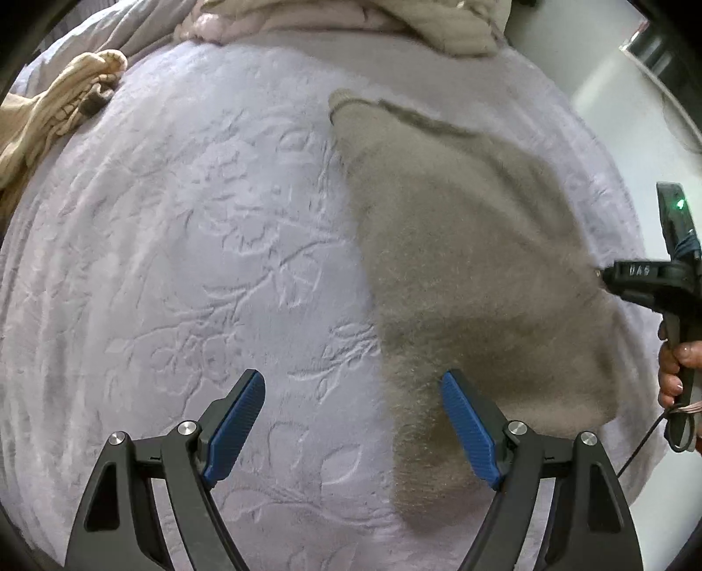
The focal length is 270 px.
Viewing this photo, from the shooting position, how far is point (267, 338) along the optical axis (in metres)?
0.149

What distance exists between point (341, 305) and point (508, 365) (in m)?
0.113

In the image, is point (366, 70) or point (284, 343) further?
point (366, 70)

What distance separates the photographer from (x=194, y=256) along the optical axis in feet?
0.519

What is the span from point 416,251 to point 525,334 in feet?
0.302

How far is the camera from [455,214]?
16.5 centimetres

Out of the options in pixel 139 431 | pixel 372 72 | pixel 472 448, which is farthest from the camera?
pixel 372 72

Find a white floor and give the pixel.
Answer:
(635,131)

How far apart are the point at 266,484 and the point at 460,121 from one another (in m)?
0.344

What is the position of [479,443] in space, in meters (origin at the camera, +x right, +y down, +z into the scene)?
(0.040, 0.046, 0.070)

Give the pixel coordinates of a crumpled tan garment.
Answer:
(48, 123)

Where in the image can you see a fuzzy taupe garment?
(474, 263)

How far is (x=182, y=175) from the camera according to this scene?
0.564 ft

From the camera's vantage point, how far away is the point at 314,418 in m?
0.141

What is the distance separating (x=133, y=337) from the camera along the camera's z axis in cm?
13.2

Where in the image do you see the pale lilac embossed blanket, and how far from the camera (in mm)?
(197,263), 157 mm

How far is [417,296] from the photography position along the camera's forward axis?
15.0 cm

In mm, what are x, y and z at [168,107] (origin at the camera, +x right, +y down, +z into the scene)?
(-204, -210, 188)

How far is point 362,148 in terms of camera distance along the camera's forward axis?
179 millimetres

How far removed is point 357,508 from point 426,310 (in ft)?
0.413

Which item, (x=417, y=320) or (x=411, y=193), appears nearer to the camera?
(x=417, y=320)
